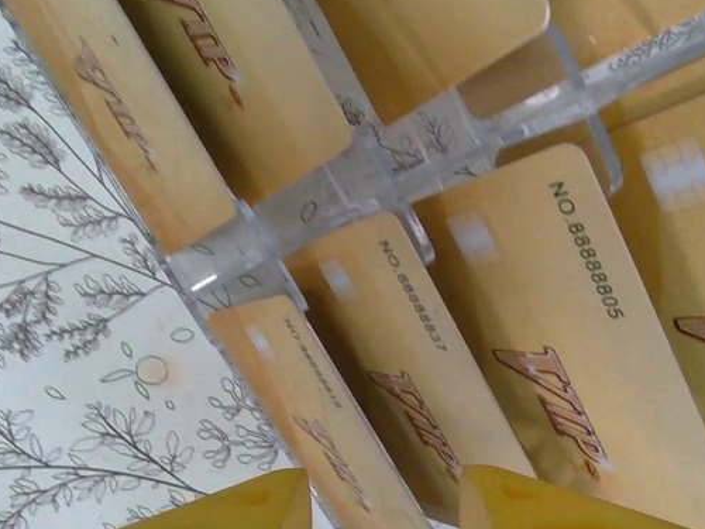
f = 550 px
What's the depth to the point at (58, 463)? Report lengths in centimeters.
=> ~16 cm.
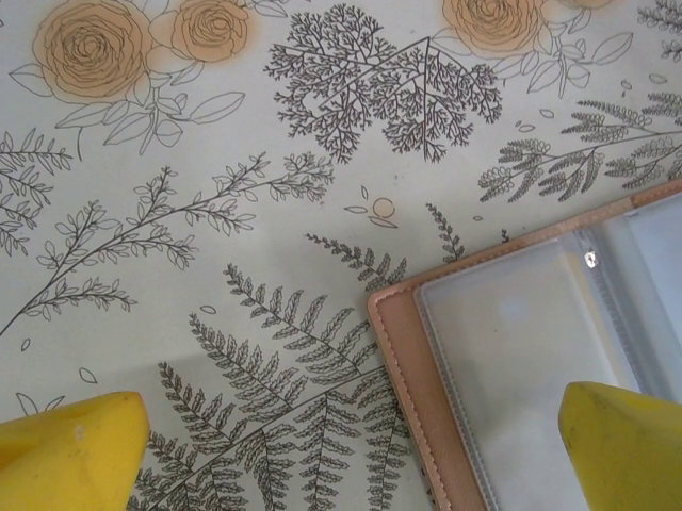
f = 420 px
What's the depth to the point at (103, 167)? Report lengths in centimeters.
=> ~14 cm.
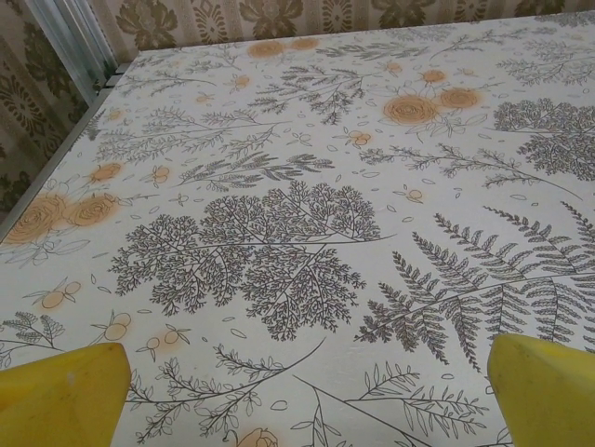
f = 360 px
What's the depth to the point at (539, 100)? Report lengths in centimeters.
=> ~27 cm.
